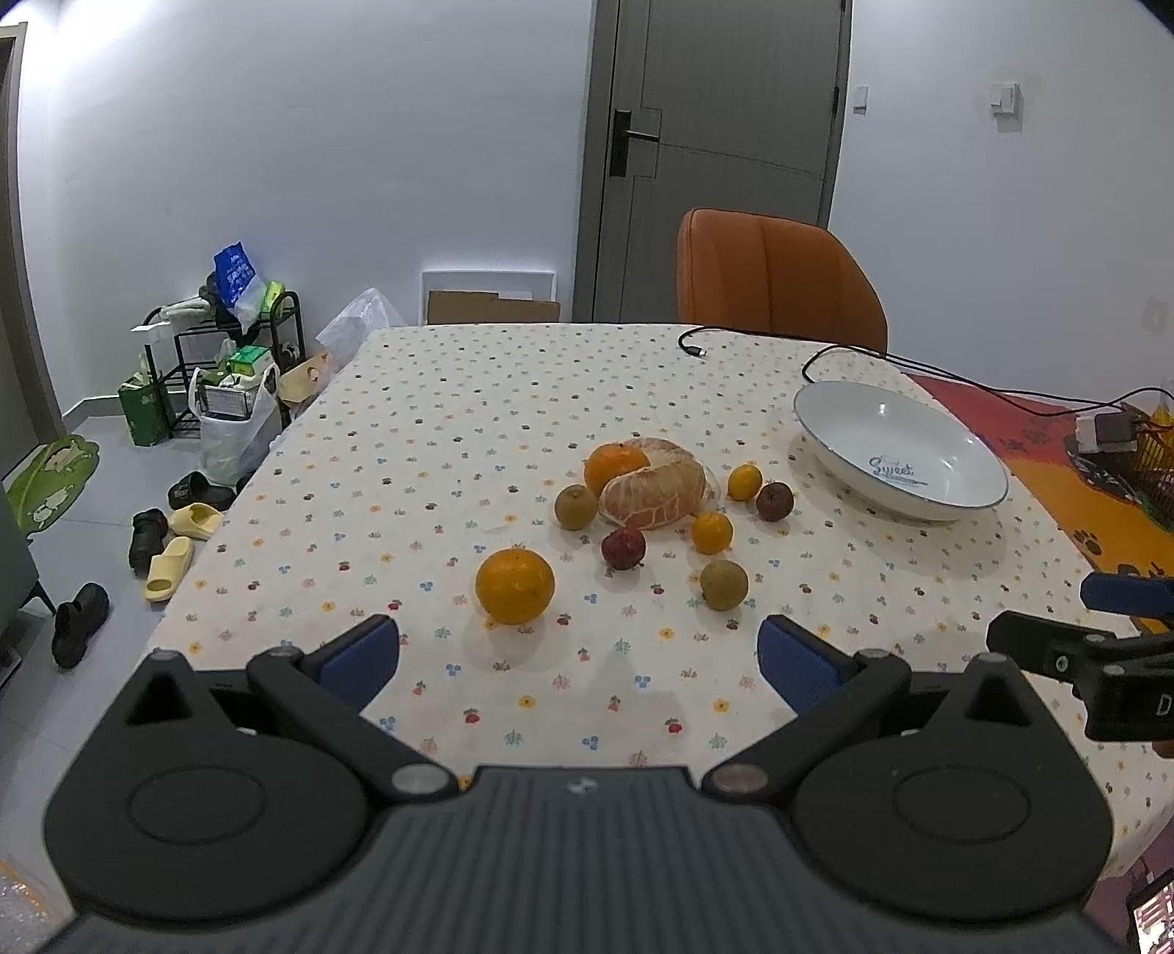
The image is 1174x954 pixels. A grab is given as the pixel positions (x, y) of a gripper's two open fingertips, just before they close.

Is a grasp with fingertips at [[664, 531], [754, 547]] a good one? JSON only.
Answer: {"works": true}

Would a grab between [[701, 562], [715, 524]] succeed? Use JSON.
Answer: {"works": true}

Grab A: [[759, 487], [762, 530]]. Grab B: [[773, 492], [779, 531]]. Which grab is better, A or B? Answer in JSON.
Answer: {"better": "B", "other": "blocked"}

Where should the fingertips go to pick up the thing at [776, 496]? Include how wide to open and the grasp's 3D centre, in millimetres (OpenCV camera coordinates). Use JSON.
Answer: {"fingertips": [[733, 503], [810, 516]], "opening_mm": 56, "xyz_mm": [131, 13, 360]}

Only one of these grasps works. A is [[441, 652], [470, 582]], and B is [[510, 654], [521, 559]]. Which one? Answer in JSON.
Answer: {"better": "B", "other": "slips"}

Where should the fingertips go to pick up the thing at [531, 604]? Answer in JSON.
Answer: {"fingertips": [[453, 594], [580, 605]]}

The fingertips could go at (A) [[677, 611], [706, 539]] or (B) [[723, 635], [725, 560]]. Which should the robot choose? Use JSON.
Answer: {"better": "B", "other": "slips"}

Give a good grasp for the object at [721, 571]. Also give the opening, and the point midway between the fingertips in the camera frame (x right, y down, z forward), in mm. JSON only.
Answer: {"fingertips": [[694, 571], [739, 620]], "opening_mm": 42, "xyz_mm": [74, 57, 291]}

